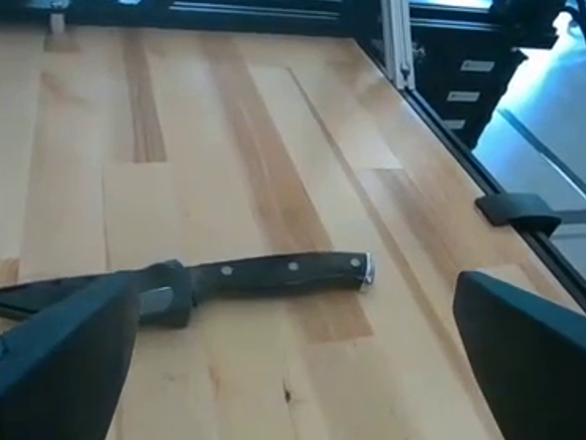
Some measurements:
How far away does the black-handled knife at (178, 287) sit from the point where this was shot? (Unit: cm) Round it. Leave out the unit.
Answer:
25
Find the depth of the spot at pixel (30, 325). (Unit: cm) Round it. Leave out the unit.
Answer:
8
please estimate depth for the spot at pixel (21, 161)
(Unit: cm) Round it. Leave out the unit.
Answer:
31
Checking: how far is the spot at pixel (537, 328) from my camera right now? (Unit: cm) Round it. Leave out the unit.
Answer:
8
